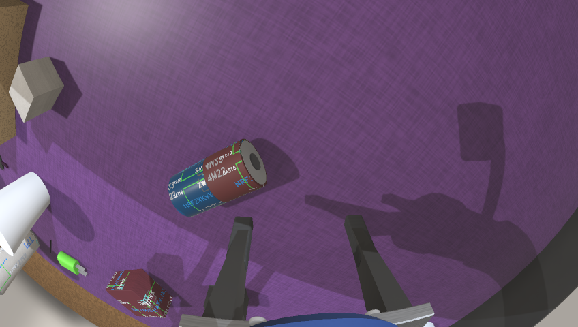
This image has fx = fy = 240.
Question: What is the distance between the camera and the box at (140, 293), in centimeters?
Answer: 22 centimeters

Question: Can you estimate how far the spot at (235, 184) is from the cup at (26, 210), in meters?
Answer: 0.27 meters

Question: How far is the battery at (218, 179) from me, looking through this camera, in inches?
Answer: 5 inches

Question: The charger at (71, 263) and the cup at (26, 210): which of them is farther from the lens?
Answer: the charger

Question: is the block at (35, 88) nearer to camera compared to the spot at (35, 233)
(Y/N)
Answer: Y

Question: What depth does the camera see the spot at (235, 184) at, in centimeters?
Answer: 14 centimeters

